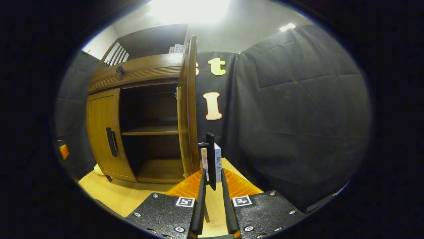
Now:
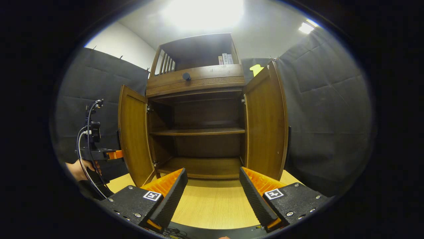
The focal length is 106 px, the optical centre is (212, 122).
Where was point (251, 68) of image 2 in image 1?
[209, 61]
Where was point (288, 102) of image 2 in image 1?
[244, 98]
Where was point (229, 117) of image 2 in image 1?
[173, 113]
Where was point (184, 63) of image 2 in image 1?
[136, 55]
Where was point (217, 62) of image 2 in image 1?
[168, 53]
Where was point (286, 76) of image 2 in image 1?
[245, 71]
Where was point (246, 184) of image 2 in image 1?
on the gripper
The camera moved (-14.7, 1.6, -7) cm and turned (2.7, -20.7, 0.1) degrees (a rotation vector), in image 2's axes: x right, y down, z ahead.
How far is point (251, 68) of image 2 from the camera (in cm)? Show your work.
Same point in image 1: (209, 61)
Lens distortion: too large to triangulate
Depth ≈ 112.8 cm
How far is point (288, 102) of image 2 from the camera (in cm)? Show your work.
Same point in image 1: (244, 98)
Lens distortion: too large to triangulate
Depth ≈ 82.9 cm
